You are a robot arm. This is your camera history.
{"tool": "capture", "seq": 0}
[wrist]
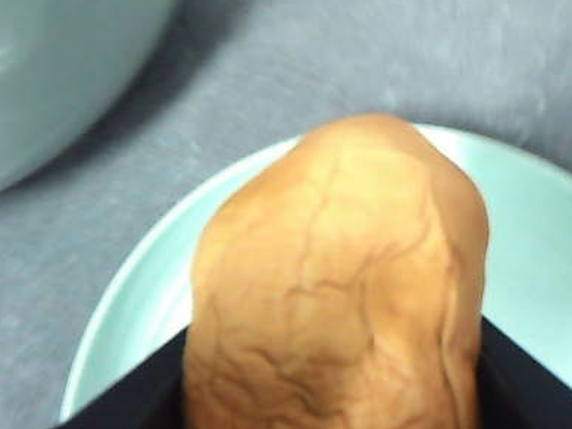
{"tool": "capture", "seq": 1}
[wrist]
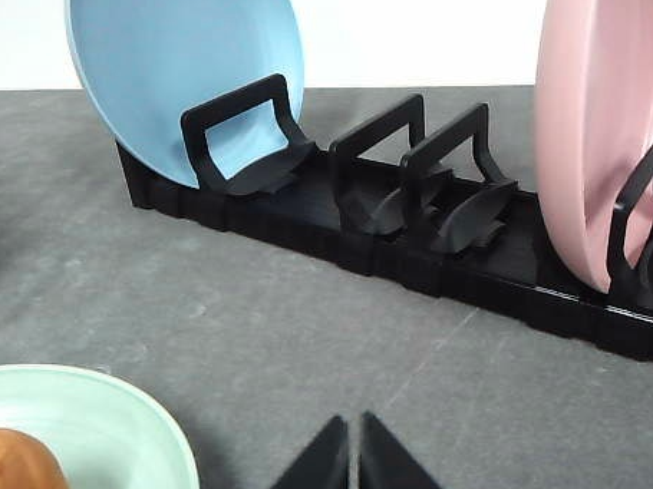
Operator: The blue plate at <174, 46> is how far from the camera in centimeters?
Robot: The camera is 47.8cm from the blue plate at <174, 46>.
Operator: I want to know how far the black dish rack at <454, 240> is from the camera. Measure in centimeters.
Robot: 37.7cm, roughly.
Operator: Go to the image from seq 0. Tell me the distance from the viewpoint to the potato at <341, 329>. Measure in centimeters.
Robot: The potato at <341, 329> sits about 8.7cm away.
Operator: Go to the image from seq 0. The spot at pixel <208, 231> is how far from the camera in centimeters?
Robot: 10.0cm from the camera.
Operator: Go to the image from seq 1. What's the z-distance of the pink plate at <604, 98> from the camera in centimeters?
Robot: 35.2cm from the camera.
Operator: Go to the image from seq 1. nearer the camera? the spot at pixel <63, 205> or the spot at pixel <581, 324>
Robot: That would be the spot at pixel <581, 324>.
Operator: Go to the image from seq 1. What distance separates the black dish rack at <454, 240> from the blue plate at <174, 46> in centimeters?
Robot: Just about 25.0cm.
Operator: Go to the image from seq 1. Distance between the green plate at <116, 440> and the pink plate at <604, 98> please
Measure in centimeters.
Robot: 29.9cm or so.
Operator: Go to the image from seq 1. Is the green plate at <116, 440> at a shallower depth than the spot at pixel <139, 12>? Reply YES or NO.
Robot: YES
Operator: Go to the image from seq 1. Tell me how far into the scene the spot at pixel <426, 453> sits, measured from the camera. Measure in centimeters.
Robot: That's 26.8cm.
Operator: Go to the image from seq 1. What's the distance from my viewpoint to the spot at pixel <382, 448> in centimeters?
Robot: That's 10.7cm.
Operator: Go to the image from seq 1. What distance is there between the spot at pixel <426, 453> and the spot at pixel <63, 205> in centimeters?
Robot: Estimated: 36.1cm.
